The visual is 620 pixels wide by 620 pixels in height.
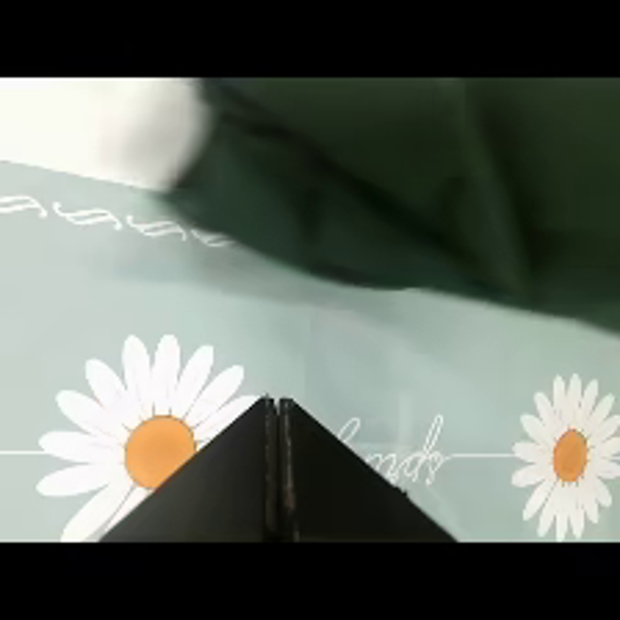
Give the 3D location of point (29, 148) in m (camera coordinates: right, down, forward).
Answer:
(-0.119, -0.080, 0.305)

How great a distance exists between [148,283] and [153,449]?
0.084 meters

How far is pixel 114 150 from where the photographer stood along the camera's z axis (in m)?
0.324

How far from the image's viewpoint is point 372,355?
15.80 inches

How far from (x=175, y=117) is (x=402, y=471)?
24.7 cm

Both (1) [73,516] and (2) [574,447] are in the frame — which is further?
(2) [574,447]

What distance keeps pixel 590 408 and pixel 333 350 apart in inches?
9.27

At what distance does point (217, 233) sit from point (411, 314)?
0.450 feet

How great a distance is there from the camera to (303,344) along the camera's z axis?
0.378 m

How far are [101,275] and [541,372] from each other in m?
0.315

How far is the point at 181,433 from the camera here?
0.343 meters

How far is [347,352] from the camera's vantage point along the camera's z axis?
393mm

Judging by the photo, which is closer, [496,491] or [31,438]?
[31,438]

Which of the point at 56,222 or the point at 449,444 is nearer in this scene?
the point at 56,222

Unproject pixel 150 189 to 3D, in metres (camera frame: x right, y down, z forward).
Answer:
(-0.069, -0.066, 0.333)

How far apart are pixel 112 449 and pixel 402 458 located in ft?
0.596

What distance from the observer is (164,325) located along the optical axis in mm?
338

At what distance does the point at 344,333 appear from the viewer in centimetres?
39.2

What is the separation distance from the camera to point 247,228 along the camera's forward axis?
14.11 inches

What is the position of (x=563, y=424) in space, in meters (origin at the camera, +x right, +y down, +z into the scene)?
(0.201, 0.076, 0.486)

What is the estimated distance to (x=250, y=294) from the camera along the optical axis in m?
0.361
